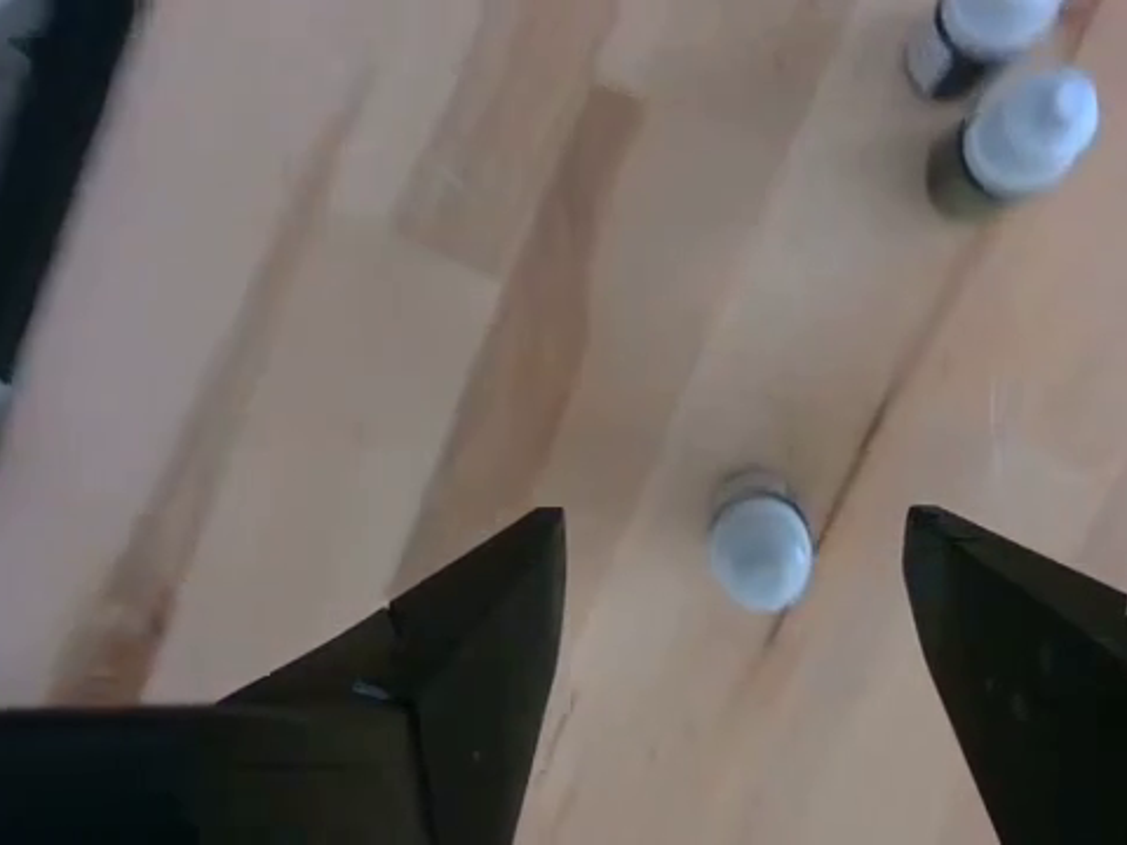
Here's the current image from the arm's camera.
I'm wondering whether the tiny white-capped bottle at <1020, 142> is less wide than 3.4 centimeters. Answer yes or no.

Yes.

